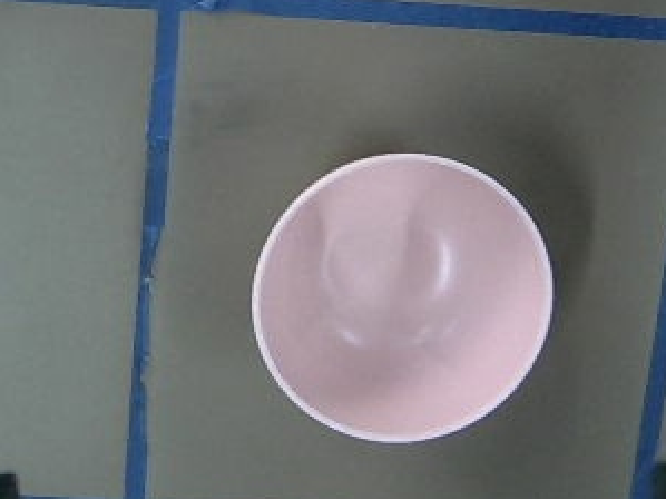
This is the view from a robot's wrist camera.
**Question:** Tell me the width of the bowl in the real world.
**Answer:** ~12.0 cm

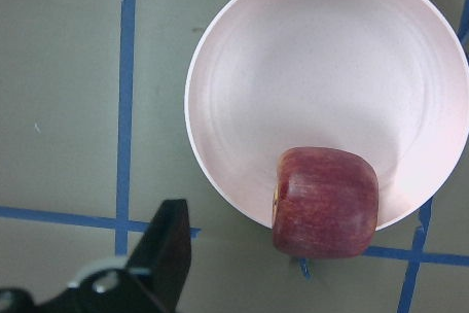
**Question:** Tell me the width of the apple in the real world.
**Answer:** ~6.8 cm

